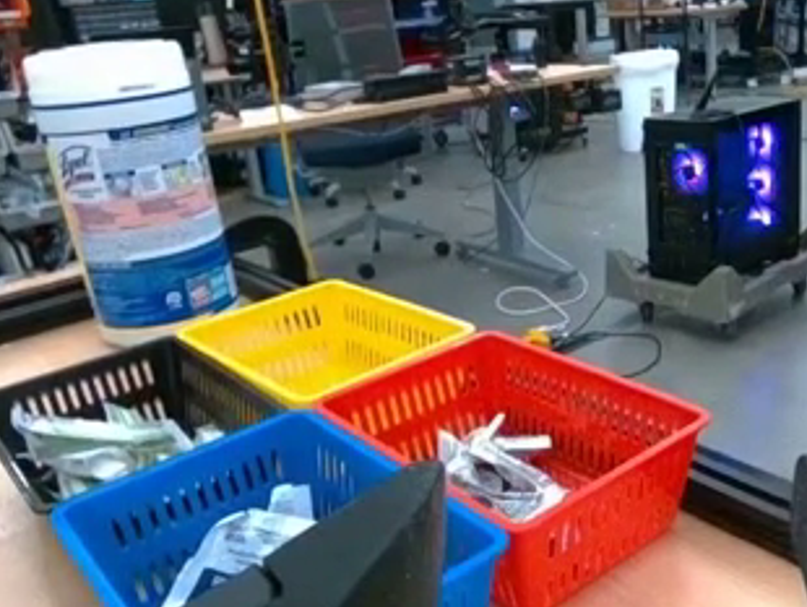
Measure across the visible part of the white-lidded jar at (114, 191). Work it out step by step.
True span: about 10.3 cm
Edge pixels: (63, 204), (207, 168)
Span in pixels = sqrt((207 - 63)^2 + (204 - 168)^2) = 148 px
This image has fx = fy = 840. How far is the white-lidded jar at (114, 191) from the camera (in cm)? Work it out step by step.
Distance from the camera = focal length * true span / span in pixels = 840 * 10.3 / 148 = 58.5 cm
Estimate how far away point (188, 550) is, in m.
0.365
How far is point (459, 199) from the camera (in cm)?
471.3
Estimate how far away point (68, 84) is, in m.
0.584
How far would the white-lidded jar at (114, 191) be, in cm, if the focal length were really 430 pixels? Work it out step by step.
Distance from the camera = focal length * true span / span in pixels = 430 * 10.3 / 148 = 29.9 cm
